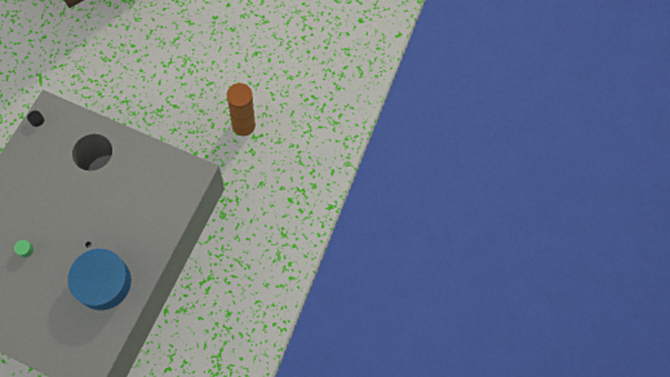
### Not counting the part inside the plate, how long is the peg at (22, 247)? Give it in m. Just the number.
0.009

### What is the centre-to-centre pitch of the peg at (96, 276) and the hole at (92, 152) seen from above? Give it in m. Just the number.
0.113

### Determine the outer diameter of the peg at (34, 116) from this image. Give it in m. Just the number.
0.012

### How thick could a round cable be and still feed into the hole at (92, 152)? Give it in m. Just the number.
0.034

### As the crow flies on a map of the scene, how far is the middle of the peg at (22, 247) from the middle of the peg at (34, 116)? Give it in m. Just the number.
0.115

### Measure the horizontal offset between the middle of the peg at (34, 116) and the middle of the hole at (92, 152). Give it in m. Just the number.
0.058

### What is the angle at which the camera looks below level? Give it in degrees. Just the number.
70

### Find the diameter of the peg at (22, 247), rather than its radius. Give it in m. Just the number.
0.012

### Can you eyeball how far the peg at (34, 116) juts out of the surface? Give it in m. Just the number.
0.008

